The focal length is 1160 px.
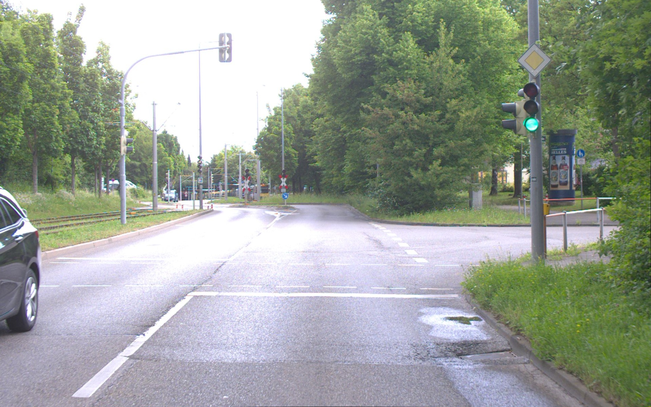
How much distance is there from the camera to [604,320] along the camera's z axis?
1040 centimetres

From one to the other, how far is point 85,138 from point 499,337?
66.1m

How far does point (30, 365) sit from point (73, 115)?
193 feet

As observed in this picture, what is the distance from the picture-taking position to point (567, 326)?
9.87m

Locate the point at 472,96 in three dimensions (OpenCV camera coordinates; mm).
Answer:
(6693, -4600, 52085)

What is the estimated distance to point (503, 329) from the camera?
1194cm

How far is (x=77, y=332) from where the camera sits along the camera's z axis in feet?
38.4

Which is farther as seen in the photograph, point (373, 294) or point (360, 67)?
point (360, 67)

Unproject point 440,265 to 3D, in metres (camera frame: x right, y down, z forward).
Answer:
(2.23, 1.25, 22.17)

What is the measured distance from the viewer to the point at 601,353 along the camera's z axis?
8643 millimetres

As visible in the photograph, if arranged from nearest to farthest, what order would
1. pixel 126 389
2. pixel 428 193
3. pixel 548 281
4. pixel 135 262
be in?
1. pixel 126 389
2. pixel 548 281
3. pixel 135 262
4. pixel 428 193

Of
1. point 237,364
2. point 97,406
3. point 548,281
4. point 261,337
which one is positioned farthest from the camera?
point 548,281

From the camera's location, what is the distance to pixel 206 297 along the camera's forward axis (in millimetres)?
15352

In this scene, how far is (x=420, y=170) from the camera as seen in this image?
5274cm

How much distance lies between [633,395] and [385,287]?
33.4ft

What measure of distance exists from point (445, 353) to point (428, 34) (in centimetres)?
5141

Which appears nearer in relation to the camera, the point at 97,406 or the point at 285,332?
the point at 97,406

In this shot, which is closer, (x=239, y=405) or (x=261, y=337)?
(x=239, y=405)

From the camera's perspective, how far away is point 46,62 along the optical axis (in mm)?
65754

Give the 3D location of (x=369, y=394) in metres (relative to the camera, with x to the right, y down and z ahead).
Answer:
(0.34, 1.43, 8.59)

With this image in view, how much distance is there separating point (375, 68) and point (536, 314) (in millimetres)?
47354

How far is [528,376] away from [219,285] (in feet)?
28.2

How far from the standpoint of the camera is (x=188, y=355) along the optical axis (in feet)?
33.6
